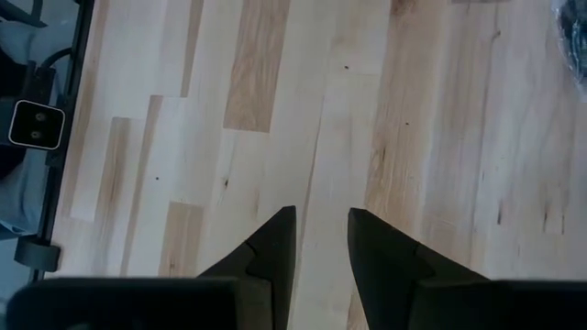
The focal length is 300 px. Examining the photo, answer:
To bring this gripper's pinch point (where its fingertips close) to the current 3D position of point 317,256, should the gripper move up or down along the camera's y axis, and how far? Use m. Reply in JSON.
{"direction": "down", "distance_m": 0.054}

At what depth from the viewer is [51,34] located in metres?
0.344

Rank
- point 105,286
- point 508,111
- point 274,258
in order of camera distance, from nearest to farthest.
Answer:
point 105,286 < point 274,258 < point 508,111

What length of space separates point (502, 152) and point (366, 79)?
11.3 cm

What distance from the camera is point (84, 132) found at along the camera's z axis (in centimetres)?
31.8

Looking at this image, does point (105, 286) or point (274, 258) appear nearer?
point (105, 286)

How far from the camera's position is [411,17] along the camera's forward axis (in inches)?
9.26

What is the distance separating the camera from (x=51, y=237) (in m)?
0.318

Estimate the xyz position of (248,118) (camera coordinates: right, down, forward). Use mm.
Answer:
(-42, -43, 267)

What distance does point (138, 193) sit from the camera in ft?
0.958

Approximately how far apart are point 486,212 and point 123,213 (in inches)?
12.59

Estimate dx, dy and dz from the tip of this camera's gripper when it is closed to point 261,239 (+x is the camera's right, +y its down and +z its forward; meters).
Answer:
(-0.019, 0.000, -0.033)

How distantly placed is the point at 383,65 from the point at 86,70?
0.314 meters

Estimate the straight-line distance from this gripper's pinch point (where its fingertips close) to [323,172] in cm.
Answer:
13.6

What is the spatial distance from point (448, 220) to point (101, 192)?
325 millimetres

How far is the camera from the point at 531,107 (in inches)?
8.17

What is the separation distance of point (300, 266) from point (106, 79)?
0.279 meters

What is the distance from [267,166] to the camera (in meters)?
0.258

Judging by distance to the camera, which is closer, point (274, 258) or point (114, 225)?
point (274, 258)

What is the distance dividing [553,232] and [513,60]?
123 millimetres

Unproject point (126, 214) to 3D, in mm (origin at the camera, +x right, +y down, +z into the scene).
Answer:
(-168, 48, 295)

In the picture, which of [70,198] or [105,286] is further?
[70,198]

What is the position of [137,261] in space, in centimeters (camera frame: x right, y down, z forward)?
(-15.3, 9.3, 28.6)

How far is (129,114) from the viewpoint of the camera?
0.994ft

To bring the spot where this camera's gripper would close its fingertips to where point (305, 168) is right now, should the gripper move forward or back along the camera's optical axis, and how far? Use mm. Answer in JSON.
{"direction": "forward", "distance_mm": 139}

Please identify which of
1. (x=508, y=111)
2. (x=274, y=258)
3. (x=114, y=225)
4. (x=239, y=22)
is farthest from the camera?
(x=114, y=225)

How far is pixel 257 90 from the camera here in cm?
26.6
